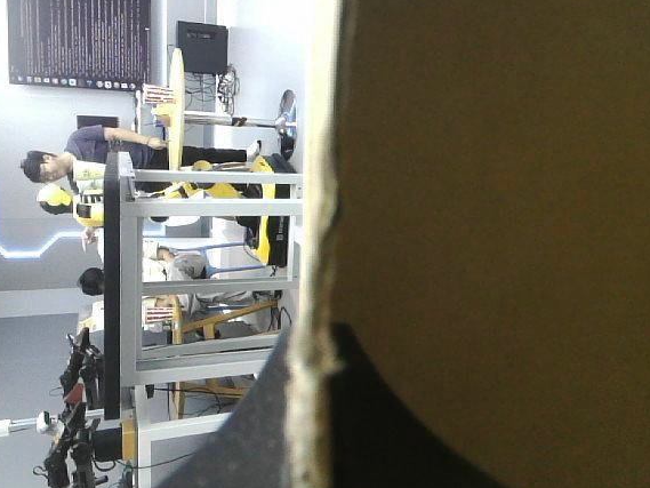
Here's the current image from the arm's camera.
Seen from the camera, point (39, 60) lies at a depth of 430.3 cm.
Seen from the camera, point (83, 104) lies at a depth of 445.2 cm.
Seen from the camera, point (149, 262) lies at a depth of 347.4 cm.
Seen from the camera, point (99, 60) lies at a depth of 440.7 cm.
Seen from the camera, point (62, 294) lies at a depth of 479.3 cm.
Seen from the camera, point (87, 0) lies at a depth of 427.4 cm.
